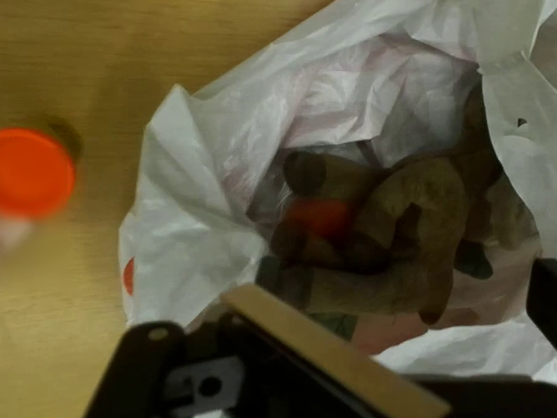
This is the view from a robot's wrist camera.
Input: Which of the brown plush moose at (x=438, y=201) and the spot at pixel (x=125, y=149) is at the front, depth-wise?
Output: brown plush moose at (x=438, y=201)
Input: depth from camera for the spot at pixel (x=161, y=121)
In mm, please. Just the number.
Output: 249
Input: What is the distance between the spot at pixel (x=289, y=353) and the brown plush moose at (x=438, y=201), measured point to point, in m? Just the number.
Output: 0.210
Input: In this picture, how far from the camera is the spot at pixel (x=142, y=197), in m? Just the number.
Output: 0.245
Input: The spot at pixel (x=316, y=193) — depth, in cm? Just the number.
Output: 29.8
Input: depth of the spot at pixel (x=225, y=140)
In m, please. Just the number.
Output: 0.296
